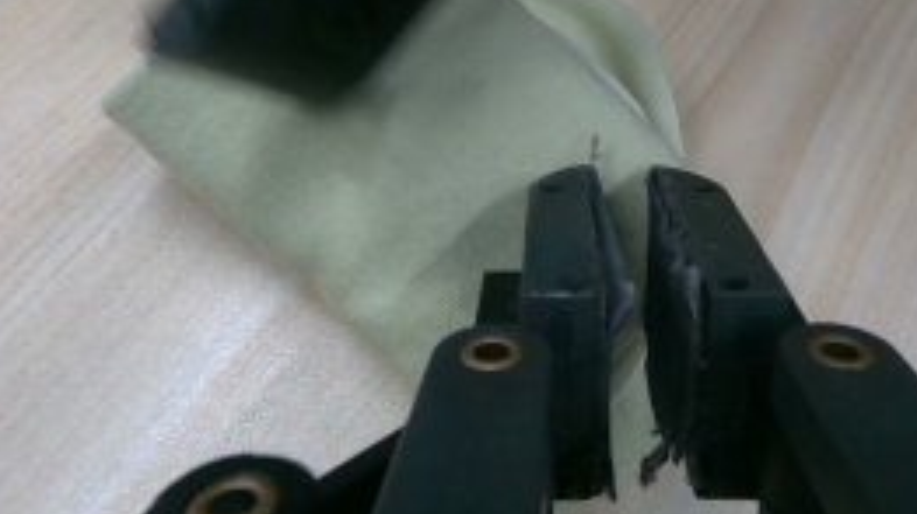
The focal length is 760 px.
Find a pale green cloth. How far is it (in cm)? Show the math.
Pixel: (369, 183)
Endpoints: (248, 230), (674, 104)
Apparent size = √((674 - 248)² + (230 - 104)²) = 444 px
Real size ≈ 7.2 cm
Distance = focal length × real size / apparent size = 760 × 7.2 / 444 = 12.3 cm
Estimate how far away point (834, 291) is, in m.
0.13
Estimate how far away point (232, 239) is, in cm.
12.5
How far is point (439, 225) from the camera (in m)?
0.10
